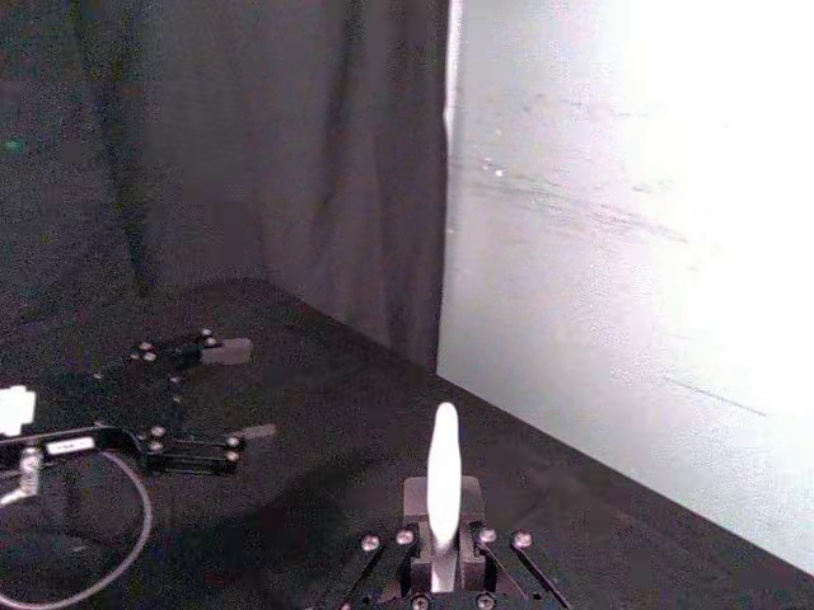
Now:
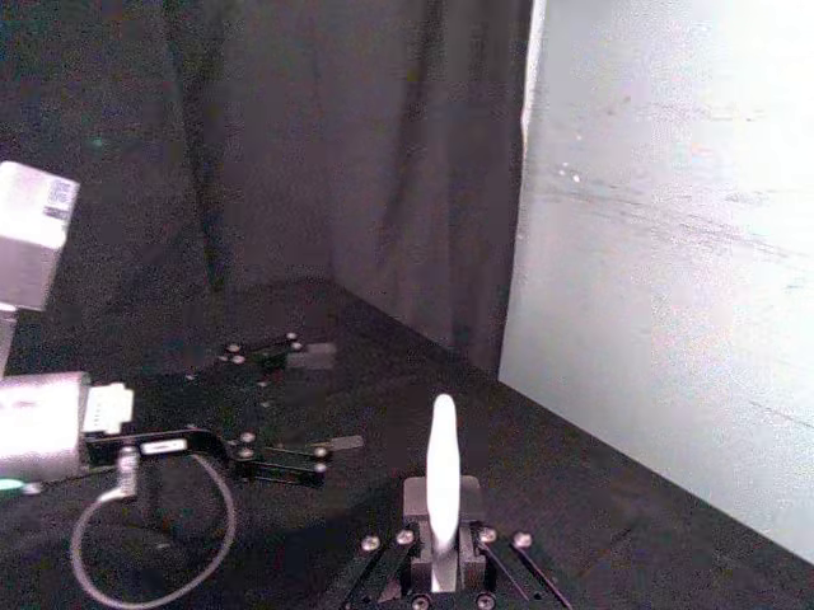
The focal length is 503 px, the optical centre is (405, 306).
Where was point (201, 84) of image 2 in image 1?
[115, 82]
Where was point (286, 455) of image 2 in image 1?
[198, 446]
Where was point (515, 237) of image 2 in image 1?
[445, 231]
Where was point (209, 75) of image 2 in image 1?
[123, 73]
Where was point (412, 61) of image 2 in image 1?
[335, 60]
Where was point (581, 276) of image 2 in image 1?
[508, 267]
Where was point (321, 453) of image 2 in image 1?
[233, 442]
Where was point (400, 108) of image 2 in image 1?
[324, 107]
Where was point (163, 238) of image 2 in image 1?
[82, 241]
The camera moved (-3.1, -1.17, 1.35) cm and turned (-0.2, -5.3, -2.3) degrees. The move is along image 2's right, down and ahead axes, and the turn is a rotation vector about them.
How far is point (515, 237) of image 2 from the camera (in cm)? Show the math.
Match in image 1: (445, 231)
Lens distortion: small
With the camera's turn undone = (445, 231) rotated by (0.2, 5.3, 2.3) degrees = (495, 231)
Parallax in x = 495 - 515 = -20 px
Pixels from centre = 495 - 405 = 90 px
Depth = (focal length * move right - pixels from centre * move ahead) / parallax = (503 * (-3.1) - 90 * 1.35) / (-20) = (-1559.3 - 121.5) / (-20) = -1680.8 / (-20) = 84.0 cm
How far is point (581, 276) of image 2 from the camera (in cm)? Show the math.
Match in image 1: (508, 267)
Lens distortion: small
With the camera's turn undone = (508, 267) rotated by (0.2, 5.3, 2.3) degrees = (559, 269)
Parallax in x = 559 - 581 = -22 px
Pixels from centre = 559 - 405 = 154 px
Depth = (focal length * move right - pixels from centre * move ahead) / parallax = (503 * (-3.1) - 154 * 1.35) / (-22) = (-1559.3 - 207.9) / (-22) = -1767.2 / (-22) = 80.3 cm
